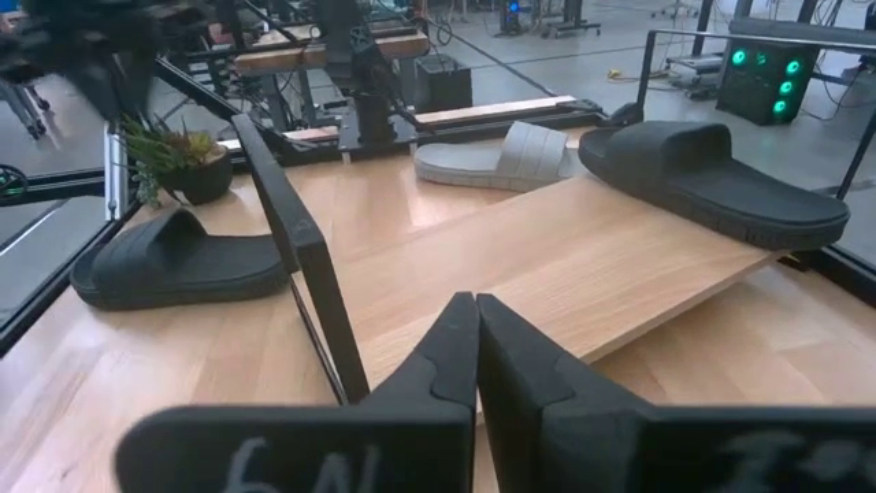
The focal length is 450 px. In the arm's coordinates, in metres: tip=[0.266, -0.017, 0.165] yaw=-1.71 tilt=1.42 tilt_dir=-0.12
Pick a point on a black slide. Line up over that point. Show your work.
Black slide: pixel (664, 159)
Where the gripper would land: below the picture
Error right in the picture ≈ 0.178 m
Error up in the picture ≈ 0.284 m
Picture right, in the arm's axes = (cos(yaw), sin(yaw)) = (cos(-1.71), sin(-1.71)) = (-0.139, -0.990)
Picture up, in the arm's axes = (-sin(yaw), cos(yaw)) = (0.990, -0.139)
Move = error right * picture right + error up * picture up = 0.178 * (-0.139, -0.990) + 0.284 * (0.990, -0.139) = (0.256, -0.216) m
New position = tip + move = (0.266, -0.017) + (0.256, -0.216) = (0.522, -0.233) m
Length of the move = sqrt(0.256^2 + (-0.216)^2) = 0.335 m
Lined up already (within 0.02 m)? 0.335 >= 0.02, so no
